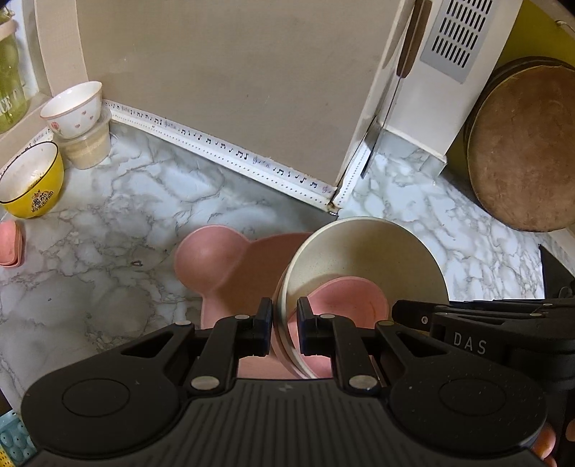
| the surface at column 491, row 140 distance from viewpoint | 32.6 centimeters. |
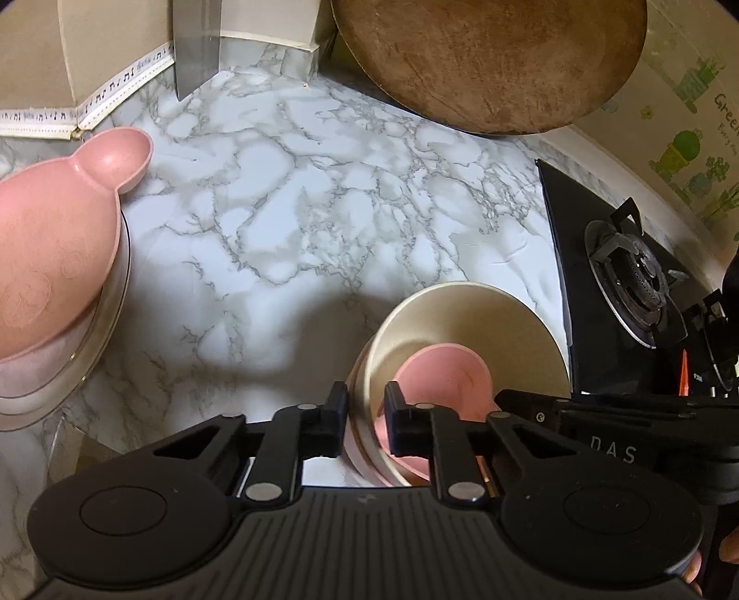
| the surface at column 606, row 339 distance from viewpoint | 31.2 centimeters. |
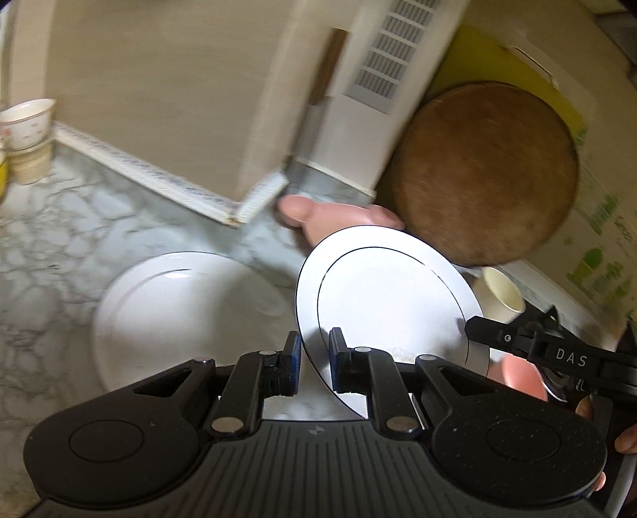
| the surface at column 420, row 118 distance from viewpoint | 40.5 centimeters. |
